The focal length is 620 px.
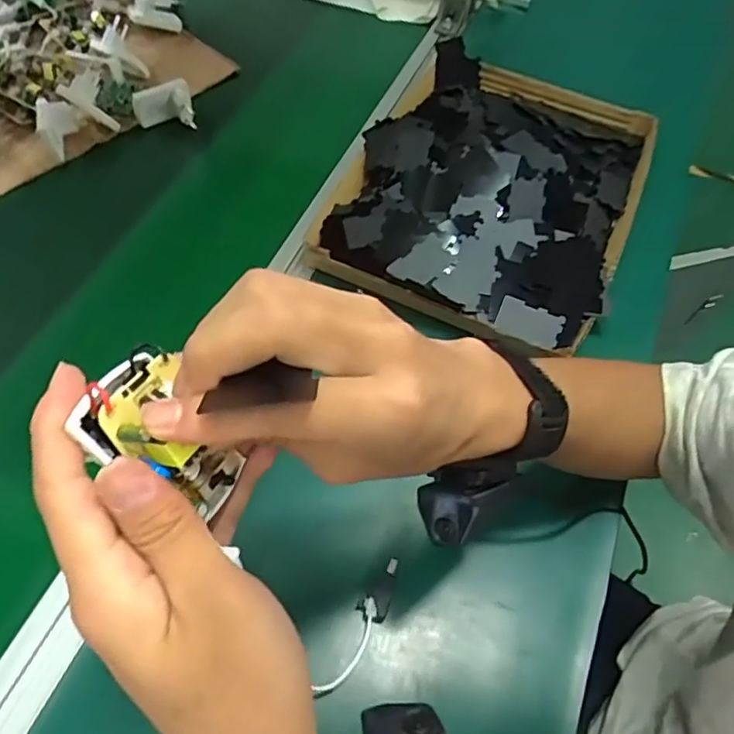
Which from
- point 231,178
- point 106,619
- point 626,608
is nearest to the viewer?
point 106,619

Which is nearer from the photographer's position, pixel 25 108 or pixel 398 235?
pixel 398 235

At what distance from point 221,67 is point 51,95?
8.25 inches

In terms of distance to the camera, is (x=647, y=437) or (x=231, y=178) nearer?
(x=647, y=437)

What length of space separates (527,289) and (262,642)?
407 millimetres

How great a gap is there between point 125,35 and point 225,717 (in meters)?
0.80

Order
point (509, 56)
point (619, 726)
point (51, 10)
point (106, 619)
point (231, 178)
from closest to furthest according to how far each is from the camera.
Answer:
point (106, 619) < point (619, 726) < point (51, 10) < point (509, 56) < point (231, 178)

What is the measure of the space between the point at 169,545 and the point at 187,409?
0.135 ft

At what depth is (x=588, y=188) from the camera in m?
0.61

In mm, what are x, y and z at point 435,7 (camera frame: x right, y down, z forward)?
(88, -460, 787)

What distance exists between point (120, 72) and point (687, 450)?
0.68 metres

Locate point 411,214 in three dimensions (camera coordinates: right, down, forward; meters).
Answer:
(0.040, -0.137, 0.551)

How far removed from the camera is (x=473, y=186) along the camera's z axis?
0.56 metres

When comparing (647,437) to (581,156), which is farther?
(581,156)

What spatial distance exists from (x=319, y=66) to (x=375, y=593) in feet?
3.04

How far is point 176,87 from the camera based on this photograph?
0.65 meters

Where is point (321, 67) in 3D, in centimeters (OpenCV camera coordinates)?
(-7.7, -51.0, 104.9)

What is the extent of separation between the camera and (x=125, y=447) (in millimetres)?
195

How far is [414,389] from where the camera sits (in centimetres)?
20.2

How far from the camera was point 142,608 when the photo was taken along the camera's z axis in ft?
0.59

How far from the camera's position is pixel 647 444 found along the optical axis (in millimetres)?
378

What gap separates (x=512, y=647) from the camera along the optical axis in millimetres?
397

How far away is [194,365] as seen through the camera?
18.9cm
